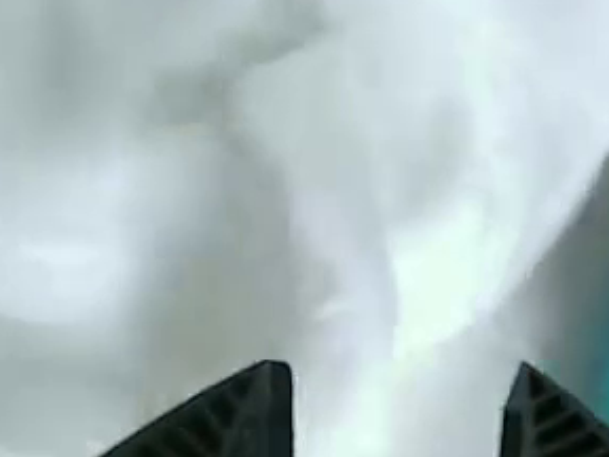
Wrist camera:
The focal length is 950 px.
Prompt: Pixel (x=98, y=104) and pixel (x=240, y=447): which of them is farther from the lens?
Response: Pixel (x=98, y=104).

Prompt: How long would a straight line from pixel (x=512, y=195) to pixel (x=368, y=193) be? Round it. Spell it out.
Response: Three centimetres.

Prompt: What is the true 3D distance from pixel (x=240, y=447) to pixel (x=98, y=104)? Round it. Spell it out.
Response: Eight centimetres.

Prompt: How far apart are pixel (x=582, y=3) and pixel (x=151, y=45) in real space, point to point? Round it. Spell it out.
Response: Eight centimetres.

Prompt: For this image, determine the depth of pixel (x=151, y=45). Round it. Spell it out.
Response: Eighteen centimetres.

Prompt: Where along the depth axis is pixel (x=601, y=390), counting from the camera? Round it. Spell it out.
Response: Nineteen centimetres.

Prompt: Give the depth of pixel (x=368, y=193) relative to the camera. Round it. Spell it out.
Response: Nineteen centimetres.

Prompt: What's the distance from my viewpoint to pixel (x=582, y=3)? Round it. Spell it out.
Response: Nineteen centimetres.

